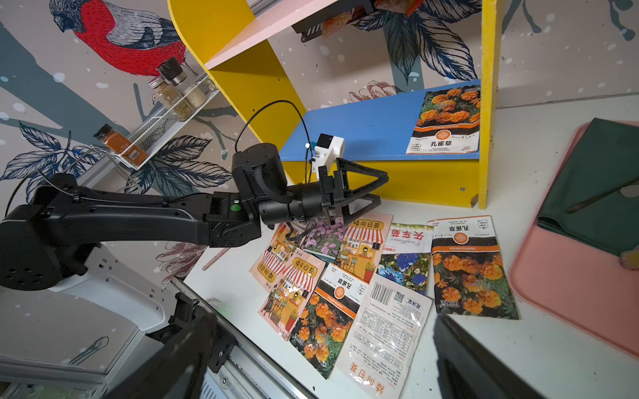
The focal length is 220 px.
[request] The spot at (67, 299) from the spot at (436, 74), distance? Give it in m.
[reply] About 1.160m.
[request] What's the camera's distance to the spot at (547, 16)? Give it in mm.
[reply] About 462mm.
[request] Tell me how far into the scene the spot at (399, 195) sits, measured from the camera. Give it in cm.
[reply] Estimated at 54.5cm.
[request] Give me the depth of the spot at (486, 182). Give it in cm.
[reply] Its depth is about 39.0cm.
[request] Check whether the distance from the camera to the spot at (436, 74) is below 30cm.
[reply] No
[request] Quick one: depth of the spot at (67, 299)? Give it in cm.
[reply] Looks like 59.8cm.
